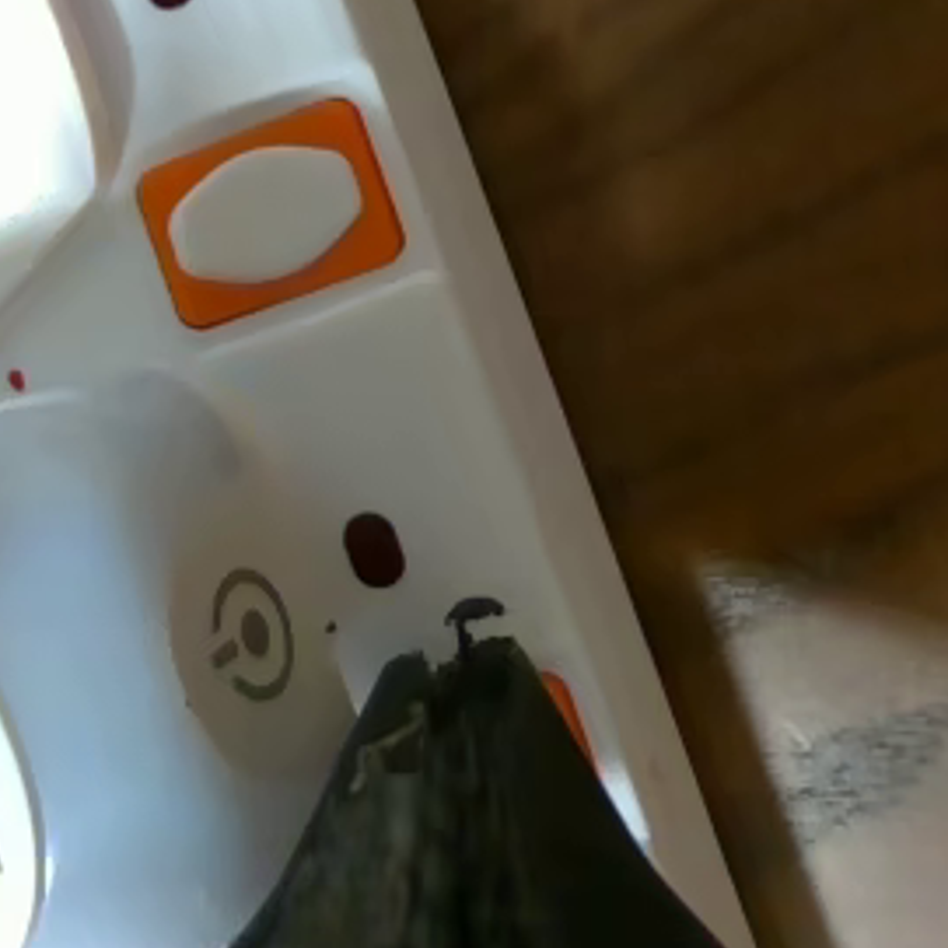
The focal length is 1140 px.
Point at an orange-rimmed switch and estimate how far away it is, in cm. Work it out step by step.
Location: (271, 218)
Endpoints: (159, 255), (379, 174)
Size in the image = sqrt((379 - 159)**2 + (255 - 174)**2) = 234 px
Physical size ~ 2.2 cm
Depth = focal length * physical size / size in the image = 1140 * 2.2 / 234 = 10.7 cm
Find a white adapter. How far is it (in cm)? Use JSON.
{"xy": [85, 117], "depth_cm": 10.3}
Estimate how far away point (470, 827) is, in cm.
6.8
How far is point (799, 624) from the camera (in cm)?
11.2
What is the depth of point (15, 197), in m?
0.108
